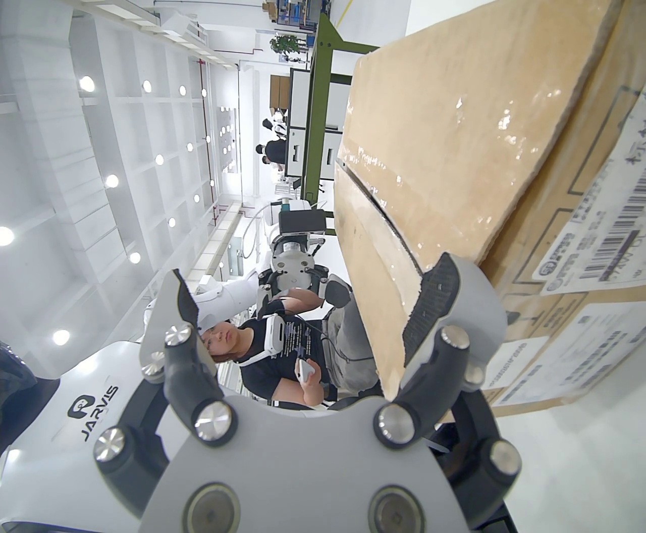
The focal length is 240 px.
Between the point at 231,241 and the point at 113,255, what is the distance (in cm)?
261.9

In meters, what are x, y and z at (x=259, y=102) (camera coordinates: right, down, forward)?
(-1.370, -3.978, 6.119)

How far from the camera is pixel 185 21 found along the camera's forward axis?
4.741 meters

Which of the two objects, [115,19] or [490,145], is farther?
[115,19]

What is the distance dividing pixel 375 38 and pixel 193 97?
5861 millimetres

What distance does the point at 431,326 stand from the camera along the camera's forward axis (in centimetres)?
7.8

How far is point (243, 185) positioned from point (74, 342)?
499.7 cm

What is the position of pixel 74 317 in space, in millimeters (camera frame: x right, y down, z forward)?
(-3755, 974, 3612)

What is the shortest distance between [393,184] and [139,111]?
20.940 feet

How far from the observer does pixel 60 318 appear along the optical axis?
134.85 inches

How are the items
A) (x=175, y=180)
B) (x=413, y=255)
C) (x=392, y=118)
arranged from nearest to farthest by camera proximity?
(x=413, y=255) < (x=392, y=118) < (x=175, y=180)

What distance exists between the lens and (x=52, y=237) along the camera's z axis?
141.28 inches

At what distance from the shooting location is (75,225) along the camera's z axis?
3768mm

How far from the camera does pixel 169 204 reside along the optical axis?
223.62 inches

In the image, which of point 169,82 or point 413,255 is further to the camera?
point 169,82

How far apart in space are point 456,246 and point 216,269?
21.776 ft

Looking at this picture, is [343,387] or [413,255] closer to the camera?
[413,255]

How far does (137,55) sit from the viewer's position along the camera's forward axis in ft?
14.548

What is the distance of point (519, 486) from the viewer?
217 millimetres

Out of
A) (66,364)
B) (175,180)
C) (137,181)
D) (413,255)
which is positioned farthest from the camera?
(175,180)

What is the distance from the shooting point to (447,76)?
105mm

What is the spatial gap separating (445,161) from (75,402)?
49.1cm

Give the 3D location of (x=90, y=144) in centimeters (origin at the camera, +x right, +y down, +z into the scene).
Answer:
(-385.7, -195.1, 396.2)
